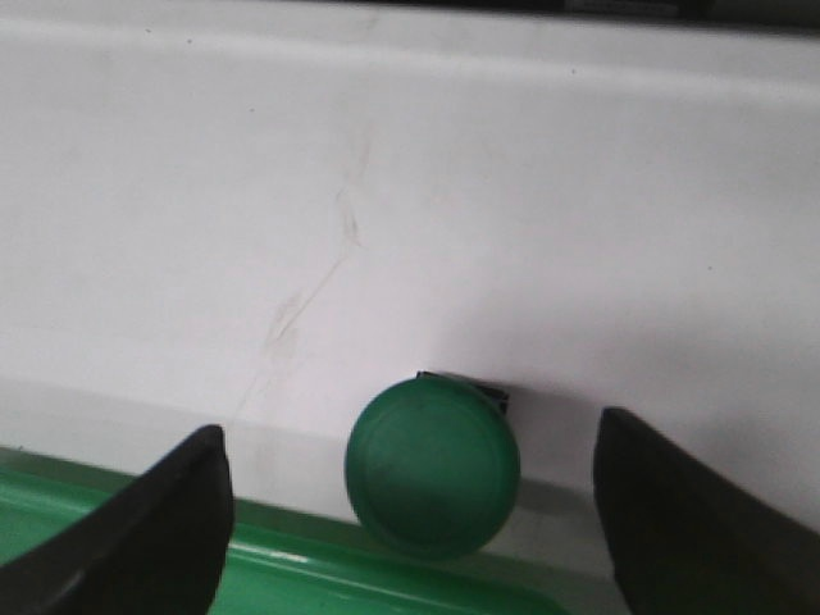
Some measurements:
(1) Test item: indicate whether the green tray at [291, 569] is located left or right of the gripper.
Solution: Left.
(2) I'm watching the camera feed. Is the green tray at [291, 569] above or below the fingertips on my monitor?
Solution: Below.
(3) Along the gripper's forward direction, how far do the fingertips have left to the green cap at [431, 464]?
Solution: Roughly 0.7 in.
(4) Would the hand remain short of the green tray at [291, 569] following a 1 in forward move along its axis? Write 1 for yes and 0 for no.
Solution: 1
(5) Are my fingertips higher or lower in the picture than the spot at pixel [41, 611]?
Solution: Higher.
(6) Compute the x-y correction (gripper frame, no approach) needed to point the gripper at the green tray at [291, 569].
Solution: 1.4 in left, then 2.7 in down.
